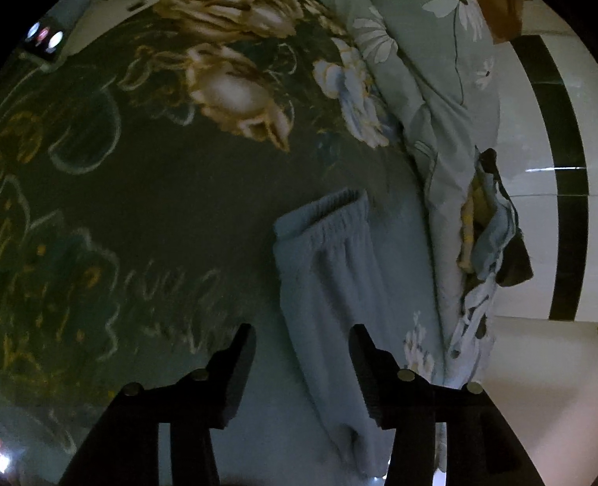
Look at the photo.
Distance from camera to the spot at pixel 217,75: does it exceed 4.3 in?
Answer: yes
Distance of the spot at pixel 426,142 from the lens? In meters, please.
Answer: It's about 0.309 m away.
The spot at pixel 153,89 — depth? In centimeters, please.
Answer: Maybe 12.2 cm.
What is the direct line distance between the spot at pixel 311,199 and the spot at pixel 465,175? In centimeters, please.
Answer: Roughly 29.1 cm.
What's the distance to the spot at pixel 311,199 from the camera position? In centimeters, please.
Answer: That's 21.3 cm.
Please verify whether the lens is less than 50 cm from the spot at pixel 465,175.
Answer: yes
